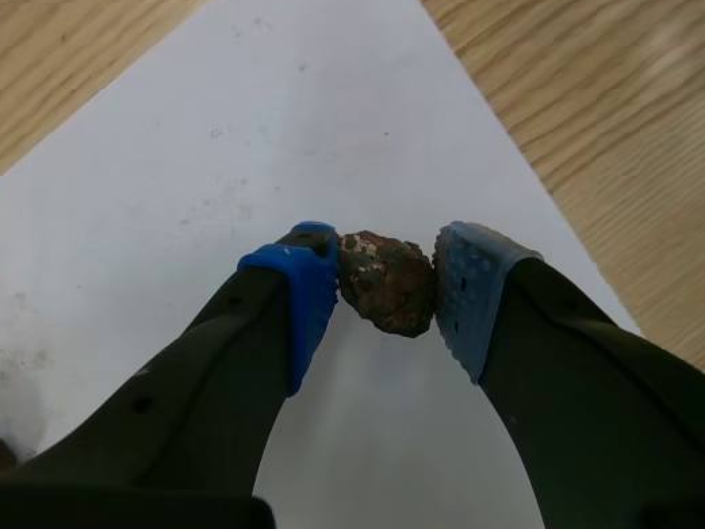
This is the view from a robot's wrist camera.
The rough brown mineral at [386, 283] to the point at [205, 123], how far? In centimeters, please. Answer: 5.9 centimeters
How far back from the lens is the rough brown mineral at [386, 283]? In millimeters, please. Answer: 134 millimeters
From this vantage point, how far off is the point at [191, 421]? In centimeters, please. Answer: 7.5 centimeters
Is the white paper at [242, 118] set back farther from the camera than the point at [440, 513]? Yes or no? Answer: No
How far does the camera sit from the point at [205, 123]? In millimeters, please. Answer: 125 millimeters
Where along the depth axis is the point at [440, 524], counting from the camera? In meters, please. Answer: 0.158 meters
